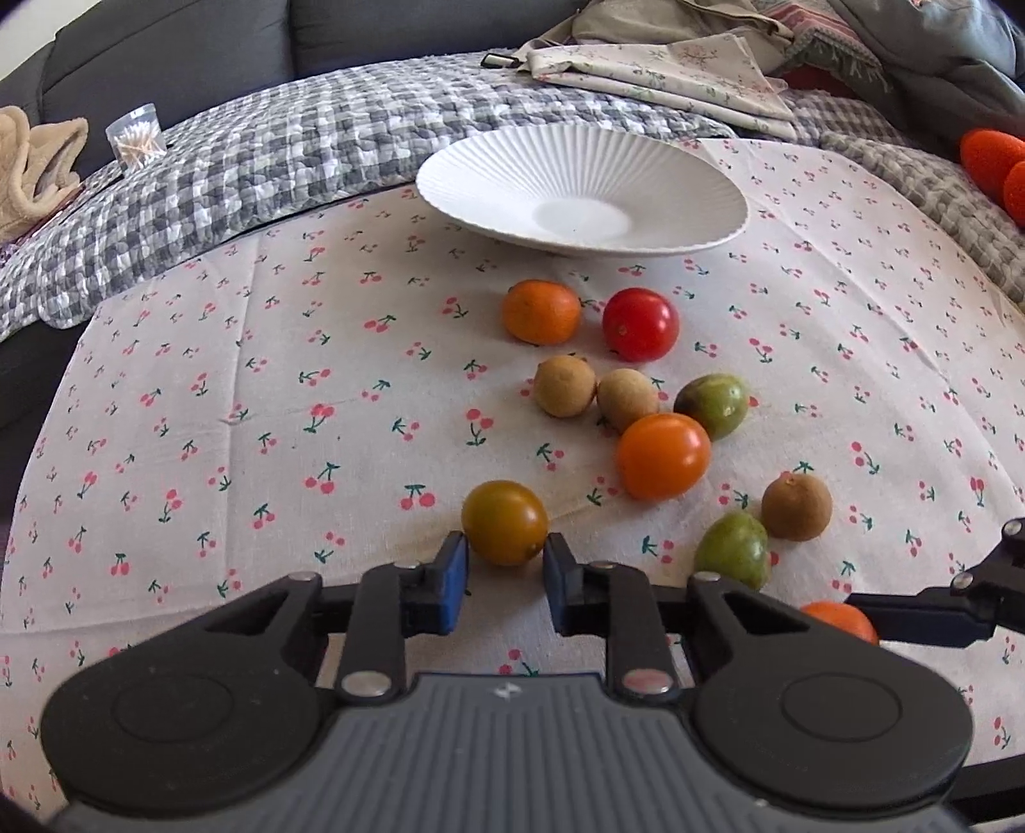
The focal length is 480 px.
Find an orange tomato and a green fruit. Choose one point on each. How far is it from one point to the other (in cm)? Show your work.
Orange tomato: pixel (664, 452), depth ≈ 16.7 cm
Green fruit: pixel (713, 400), depth ≈ 18.2 cm
Difference in the image plane ≈ 3.4 cm
Depth difference = 18.2 - 16.7 = 1.5 cm
Straight-line distance = √(difference in the image plane² + depth difference²) = √(3.4² + 1.5²) = 3.7 cm
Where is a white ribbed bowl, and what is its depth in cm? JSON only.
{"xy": [564, 189], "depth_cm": 32.3}
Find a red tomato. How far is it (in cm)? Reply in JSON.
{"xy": [639, 319], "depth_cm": 21.0}
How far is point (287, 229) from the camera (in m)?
0.34
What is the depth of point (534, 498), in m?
0.15
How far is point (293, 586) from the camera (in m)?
0.09
